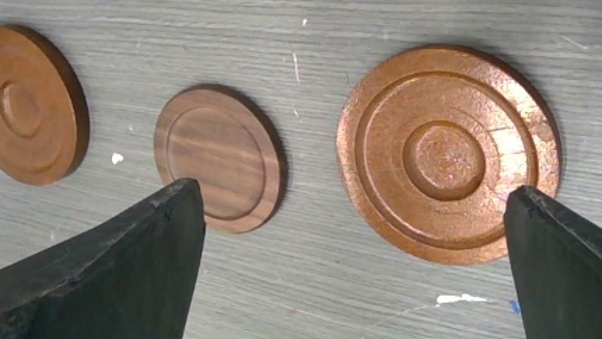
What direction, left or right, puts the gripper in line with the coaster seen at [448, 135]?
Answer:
right
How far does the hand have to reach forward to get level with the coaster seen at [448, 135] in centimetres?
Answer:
9.8
